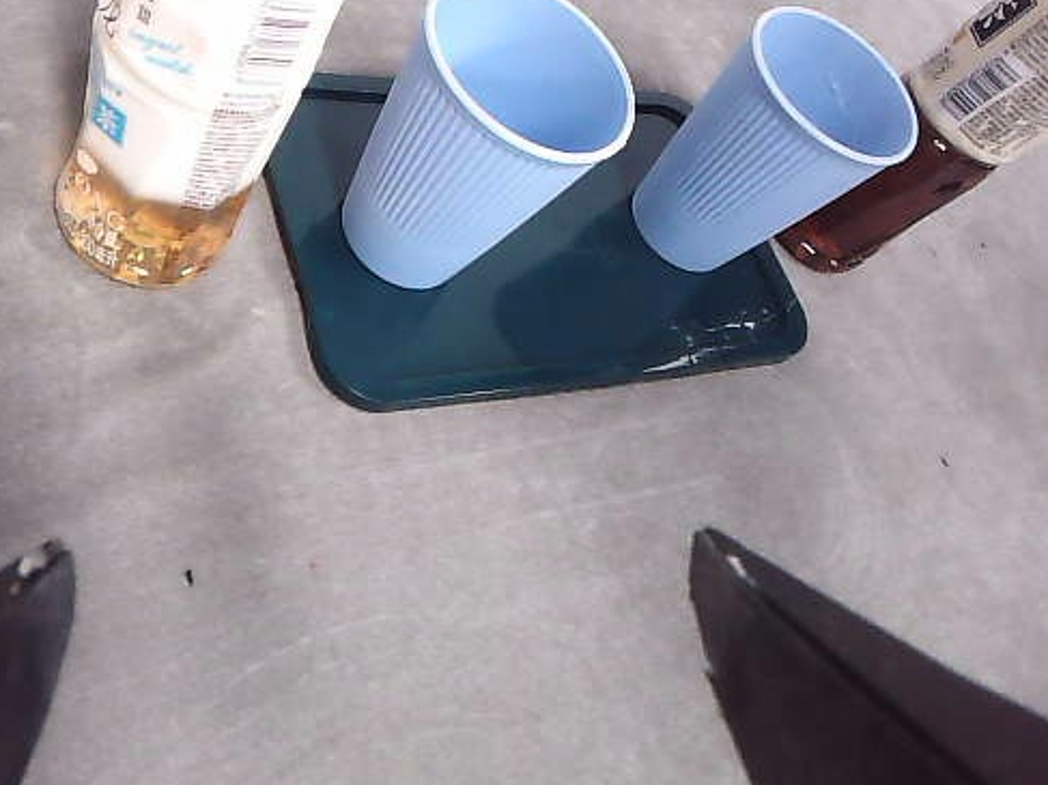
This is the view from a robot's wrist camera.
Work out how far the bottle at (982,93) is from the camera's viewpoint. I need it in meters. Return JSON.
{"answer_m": 0.424}
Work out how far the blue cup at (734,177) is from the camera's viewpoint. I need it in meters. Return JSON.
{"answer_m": 0.423}
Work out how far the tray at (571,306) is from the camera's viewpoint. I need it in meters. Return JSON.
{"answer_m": 0.436}
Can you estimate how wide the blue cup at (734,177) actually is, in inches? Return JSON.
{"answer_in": 2.8}
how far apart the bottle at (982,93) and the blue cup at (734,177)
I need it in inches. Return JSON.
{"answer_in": 4.4}
